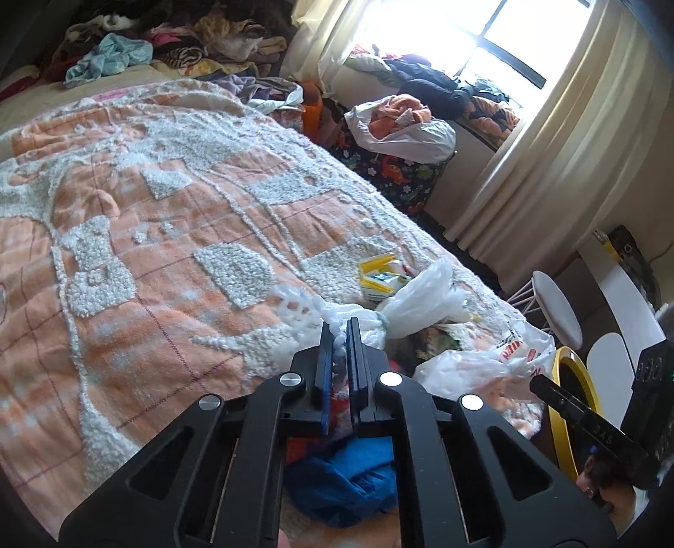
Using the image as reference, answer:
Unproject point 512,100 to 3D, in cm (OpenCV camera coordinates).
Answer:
(100.6, -96.2, 100.2)

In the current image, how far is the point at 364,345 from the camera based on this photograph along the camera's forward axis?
0.329ft

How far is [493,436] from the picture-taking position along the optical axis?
0.051 metres

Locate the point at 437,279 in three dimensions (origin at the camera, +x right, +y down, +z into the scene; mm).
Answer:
(70, 8, 172)

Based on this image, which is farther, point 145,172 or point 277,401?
point 145,172

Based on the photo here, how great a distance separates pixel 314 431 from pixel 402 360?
0.125 m

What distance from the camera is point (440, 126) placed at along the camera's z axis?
929 mm

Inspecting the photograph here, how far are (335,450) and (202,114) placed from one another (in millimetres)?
459

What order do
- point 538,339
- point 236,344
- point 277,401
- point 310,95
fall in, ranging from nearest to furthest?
1. point 277,401
2. point 236,344
3. point 538,339
4. point 310,95

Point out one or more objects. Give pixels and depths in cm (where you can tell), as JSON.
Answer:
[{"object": "blue crumpled bag", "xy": [346, 472], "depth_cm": 9.0}, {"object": "orange bedspread", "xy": [139, 202], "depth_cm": 16.4}, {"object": "clear plastic bag", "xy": [421, 302]}, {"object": "white foam net sleeve", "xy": [312, 314]}]

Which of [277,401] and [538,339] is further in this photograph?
[538,339]

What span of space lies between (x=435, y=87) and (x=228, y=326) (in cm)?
143.9

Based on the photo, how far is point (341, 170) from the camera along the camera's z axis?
0.339m

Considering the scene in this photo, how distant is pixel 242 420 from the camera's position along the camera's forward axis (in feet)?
0.206

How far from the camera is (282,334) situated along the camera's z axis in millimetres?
150

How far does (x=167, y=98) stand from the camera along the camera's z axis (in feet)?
1.011

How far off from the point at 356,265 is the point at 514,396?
0.187 m

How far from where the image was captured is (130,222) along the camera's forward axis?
0.150 meters
